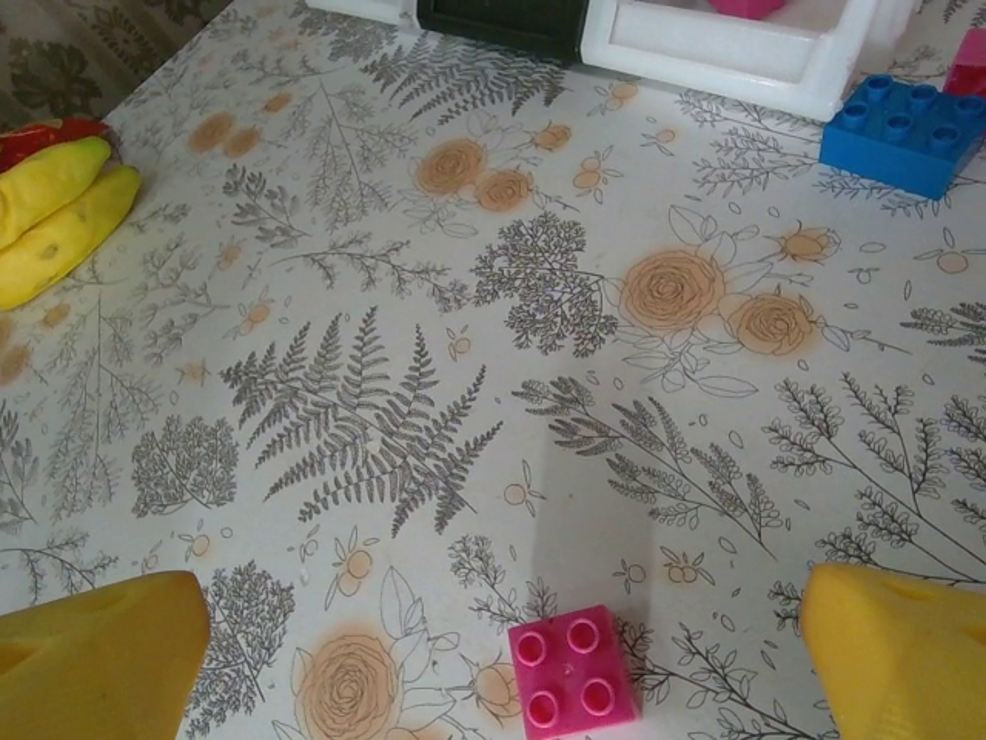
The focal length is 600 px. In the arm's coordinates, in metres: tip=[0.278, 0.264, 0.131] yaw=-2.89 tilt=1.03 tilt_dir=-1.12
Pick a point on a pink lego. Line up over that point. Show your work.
Pink lego: pixel (570, 672)
Going straight down, the gripper lands at: (609, 663)
Gap right in the picture ≈ -0.012 m
Gap up in the picture ≈ -0.002 m
Picture right, in the arm's axes = (cos(yaw), sin(yaw)) = (cos(-2.89), sin(-2.89)) = (-0.969, -0.249)
Picture up, in the arm's axes = (-sin(yaw), cos(yaw)) = (0.249, -0.969)
Move = gap right · picture right + gap up · picture up = -0.012 · (-0.969, -0.249) + (-0.002) · (0.249, -0.969) = (0.011, 0.005) m
New position = tip + move = (0.278, 0.264) + (0.011, 0.005) = (0.289, 0.269) m
Distance to move = √(0.011² + 0.005²) = 0.012 m
Already lined up (within 0.02 m)? 0.012 < 0.02, so yes
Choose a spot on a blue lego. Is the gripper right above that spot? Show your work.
Blue lego: pixel (908, 130)
Going straight down, the gripper lands at: (609, 663)
Gap right in the picture ≈ 0.130 m
Gap up in the picture ≈ 0.170 m
Picture right, in the arm's axes = (cos(yaw), sin(yaw)) = (cos(-2.89), sin(-2.89)) = (-0.969, -0.249)
Picture up, in the arm's axes = (-sin(yaw), cos(yaw)) = (0.249, -0.969)
Move = gap right · picture right + gap up · picture up = 0.130 · (-0.969, -0.249) + 0.170 · (0.249, -0.969) = (-0.084, -0.197) m
New position = tip + move = (0.278, 0.264) + (-0.084, -0.197) = (0.194, 0.067) m
Distance to move = √((-0.084)² + (-0.197)²) = 0.214 m
Lined up (within 0.02 m)? 0.214 ≥ 0.02, so no
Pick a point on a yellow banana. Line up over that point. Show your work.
Yellow banana: pixel (51, 204)
Going straight down, the gripper lands at: (609, 663)
Gap right in the picture ≈ -0.313 m
Gap up in the picture ≈ 0.267 m
Picture right, in the arm's axes = (cos(yaw), sin(yaw)) = (cos(-2.89), sin(-2.89)) = (-0.969, -0.249)
Picture up, in the arm's axes = (-sin(yaw), cos(yaw)) = (0.249, -0.969)
Move = gap right · picture right + gap up · picture up = -0.313 · (-0.969, -0.249) + 0.267 · (0.249, -0.969) = (0.370, -0.181) m
New position = tip + move = (0.278, 0.264) + (0.370, -0.181) = (0.648, 0.083) m
Distance to move = √(0.370² + (-0.181)²) = 0.412 m
Already lined up (within 0.02 m)? 0.412 ≥ 0.02, so no
